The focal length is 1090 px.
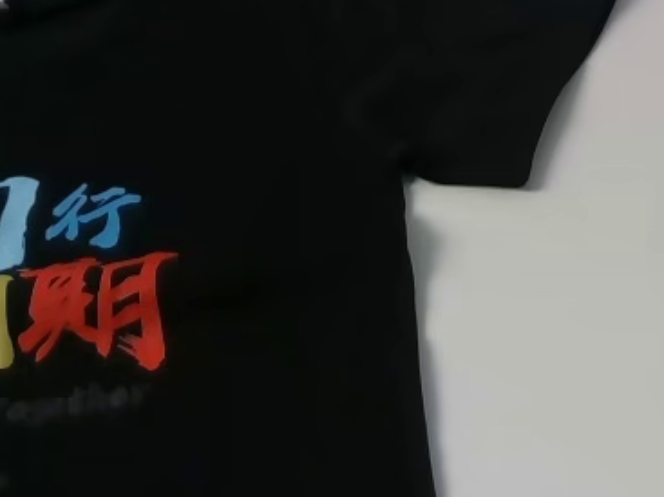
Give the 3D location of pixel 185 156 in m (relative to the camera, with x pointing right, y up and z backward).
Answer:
(-0.073, 0.046, -0.551)

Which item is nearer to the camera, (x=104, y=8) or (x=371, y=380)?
(x=371, y=380)

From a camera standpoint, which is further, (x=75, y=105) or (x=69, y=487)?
(x=75, y=105)

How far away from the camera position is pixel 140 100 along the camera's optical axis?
0.586 meters

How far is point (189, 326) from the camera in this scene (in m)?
0.475

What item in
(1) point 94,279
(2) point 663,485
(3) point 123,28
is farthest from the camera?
(3) point 123,28

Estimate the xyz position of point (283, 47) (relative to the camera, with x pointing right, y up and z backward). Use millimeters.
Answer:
(-27, 110, -600)

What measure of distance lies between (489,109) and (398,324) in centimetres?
14.3

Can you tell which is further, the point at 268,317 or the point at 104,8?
the point at 104,8

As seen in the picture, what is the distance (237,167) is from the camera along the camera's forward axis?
21.25 inches

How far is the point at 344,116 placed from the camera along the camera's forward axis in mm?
554

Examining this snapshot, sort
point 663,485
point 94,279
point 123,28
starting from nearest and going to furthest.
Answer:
point 663,485 → point 94,279 → point 123,28

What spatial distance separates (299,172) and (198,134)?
0.064m

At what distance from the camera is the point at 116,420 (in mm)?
448

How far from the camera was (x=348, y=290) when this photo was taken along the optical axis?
474 millimetres

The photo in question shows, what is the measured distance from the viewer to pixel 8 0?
25.94 inches

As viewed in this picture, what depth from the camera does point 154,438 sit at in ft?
1.442

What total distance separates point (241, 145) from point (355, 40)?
9.6cm

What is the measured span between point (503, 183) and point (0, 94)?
0.283 metres

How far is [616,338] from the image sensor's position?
44.0 cm

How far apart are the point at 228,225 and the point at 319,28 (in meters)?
0.153

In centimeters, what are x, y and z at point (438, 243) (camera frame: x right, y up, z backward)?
(4.8, 0.2, -48.8)

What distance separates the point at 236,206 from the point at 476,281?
124 millimetres
